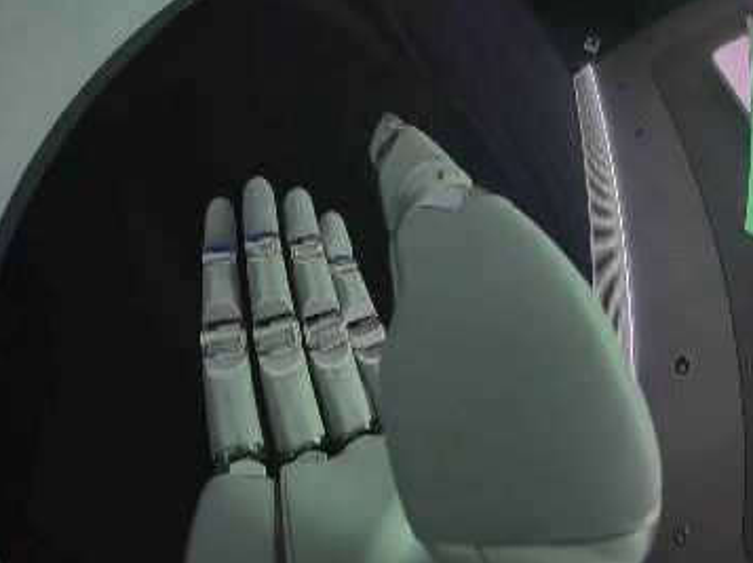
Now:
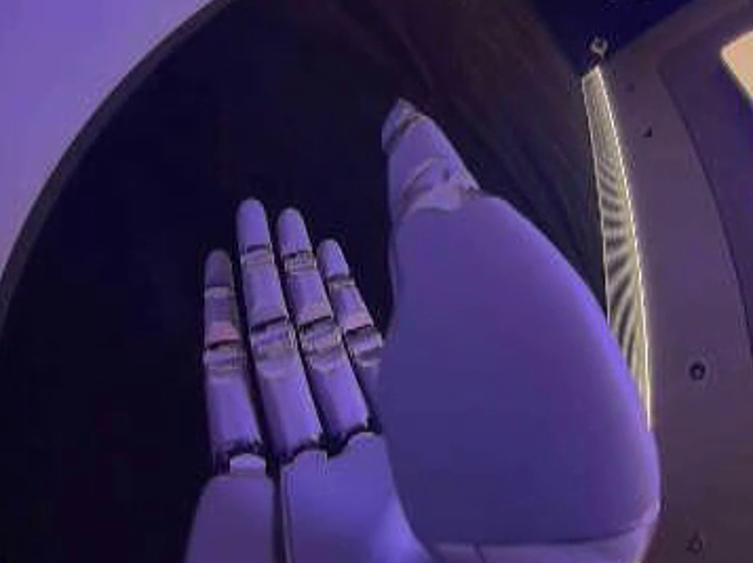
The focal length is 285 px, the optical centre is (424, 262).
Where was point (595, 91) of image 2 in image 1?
[587, 89]
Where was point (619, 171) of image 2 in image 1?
[608, 169]
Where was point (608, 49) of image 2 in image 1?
[600, 48]
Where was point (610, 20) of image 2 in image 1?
[603, 19]
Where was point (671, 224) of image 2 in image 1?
[659, 221]
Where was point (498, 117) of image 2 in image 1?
[489, 108]
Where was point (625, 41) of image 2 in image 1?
[618, 40]
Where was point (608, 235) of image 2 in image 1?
[596, 230]
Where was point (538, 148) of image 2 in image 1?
[528, 141]
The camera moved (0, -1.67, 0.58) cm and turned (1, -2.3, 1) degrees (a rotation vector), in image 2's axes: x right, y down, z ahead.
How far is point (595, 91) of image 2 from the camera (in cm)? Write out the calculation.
Same point in image 1: (587, 89)
Lens distortion: too large to triangulate
Estimated depth ≈ 213.2 cm
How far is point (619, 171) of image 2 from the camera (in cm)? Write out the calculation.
Same point in image 1: (608, 169)
Lens distortion: too large to triangulate
Estimated depth ≈ 170.3 cm
